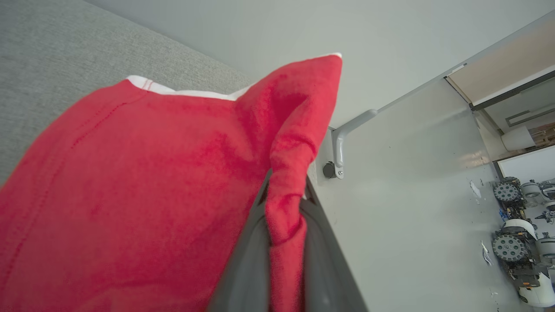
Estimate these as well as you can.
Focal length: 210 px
Looking at this photo, is the grey fabric tabletop seen at [52, 56] or the pale wall seen at [260, 34] farther from where the picture was taken? Answer: The pale wall
Need depth of the point at [415, 83] from the camera. Give it in cm. Answer: 61 centimetres
Q: distance between the pale wall seen at [260, 34] and the point at [356, 66]? Give it in cm. Answer: 26 centimetres
